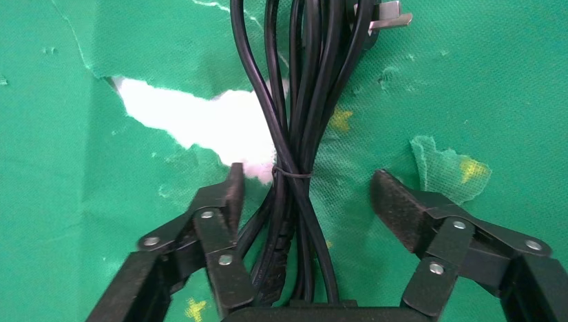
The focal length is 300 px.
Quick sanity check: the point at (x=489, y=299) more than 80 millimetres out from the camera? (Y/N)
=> Y
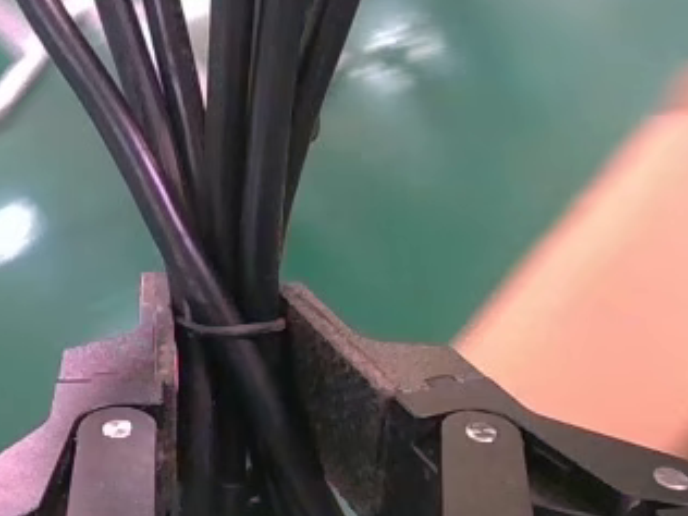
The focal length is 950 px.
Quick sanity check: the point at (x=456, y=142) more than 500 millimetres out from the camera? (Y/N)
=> Y
